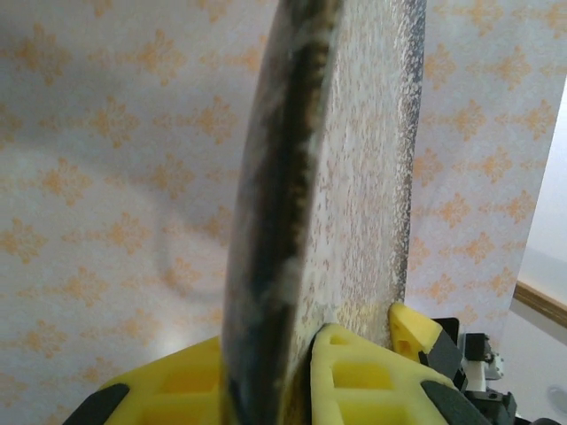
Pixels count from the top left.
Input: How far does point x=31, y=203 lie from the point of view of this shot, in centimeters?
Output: 41.7
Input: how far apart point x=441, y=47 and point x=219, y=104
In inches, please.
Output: 12.4
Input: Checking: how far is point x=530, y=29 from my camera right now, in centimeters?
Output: 49.1
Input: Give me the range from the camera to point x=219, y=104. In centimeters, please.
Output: 43.6
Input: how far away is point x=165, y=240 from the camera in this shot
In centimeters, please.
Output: 47.0
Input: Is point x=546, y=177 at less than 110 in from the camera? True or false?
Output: True.
